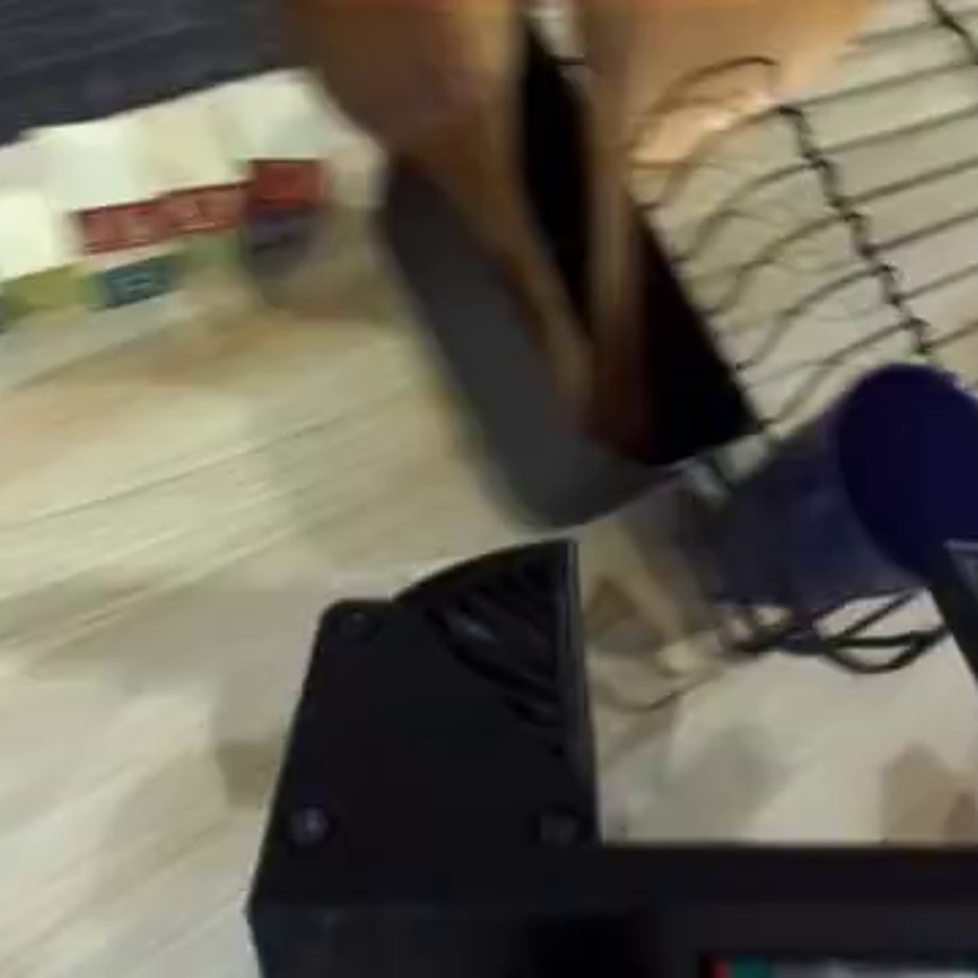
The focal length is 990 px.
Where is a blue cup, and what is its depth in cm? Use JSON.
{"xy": [895, 479], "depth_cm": 37.3}
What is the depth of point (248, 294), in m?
0.390
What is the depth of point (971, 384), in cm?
50.7
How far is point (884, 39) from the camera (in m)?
0.560
